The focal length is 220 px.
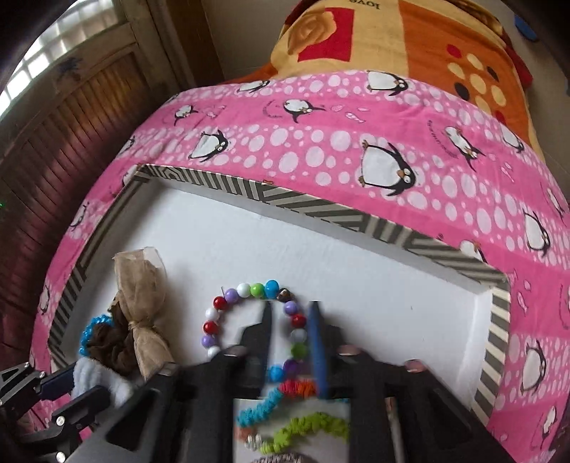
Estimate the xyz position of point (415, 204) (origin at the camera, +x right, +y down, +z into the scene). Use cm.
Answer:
(10.5, -4.0, 15.5)

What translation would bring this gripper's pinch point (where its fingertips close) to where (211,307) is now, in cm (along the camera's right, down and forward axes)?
(-5.1, 0.0, 0.8)

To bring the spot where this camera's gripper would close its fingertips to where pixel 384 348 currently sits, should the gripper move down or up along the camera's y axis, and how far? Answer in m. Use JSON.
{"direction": "down", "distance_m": 0.021}

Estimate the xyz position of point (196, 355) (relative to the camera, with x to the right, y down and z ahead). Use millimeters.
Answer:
(-59, 68, 124)

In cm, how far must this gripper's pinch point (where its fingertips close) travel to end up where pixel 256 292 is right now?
2.4

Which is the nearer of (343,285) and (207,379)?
(207,379)

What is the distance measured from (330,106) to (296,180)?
4.36 inches

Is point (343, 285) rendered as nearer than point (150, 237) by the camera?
Yes

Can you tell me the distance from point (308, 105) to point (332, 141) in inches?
2.91

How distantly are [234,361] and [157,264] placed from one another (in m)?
0.10

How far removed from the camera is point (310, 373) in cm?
11.3

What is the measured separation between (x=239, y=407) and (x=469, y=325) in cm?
16.2

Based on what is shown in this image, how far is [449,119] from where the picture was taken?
16.3 centimetres

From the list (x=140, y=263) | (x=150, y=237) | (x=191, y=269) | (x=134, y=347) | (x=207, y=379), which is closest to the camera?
(x=207, y=379)

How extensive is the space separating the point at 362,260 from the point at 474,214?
12.3 centimetres

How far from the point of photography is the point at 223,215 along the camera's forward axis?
0.565 feet

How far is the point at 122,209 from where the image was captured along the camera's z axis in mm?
172

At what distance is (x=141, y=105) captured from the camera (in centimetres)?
35.5

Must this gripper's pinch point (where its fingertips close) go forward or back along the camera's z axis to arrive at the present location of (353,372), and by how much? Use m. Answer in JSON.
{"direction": "back", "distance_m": 0.064}

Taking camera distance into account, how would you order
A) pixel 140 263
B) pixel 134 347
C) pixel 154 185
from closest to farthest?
pixel 134 347 → pixel 140 263 → pixel 154 185

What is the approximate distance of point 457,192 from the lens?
0.485 ft

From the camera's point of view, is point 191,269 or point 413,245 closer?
point 413,245

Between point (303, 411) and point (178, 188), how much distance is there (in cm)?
21.5

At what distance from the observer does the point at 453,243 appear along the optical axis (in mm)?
138

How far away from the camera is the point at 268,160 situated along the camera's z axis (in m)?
0.19

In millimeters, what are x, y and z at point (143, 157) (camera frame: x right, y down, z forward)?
(-192, -127, 228)

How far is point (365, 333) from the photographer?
4.71 inches
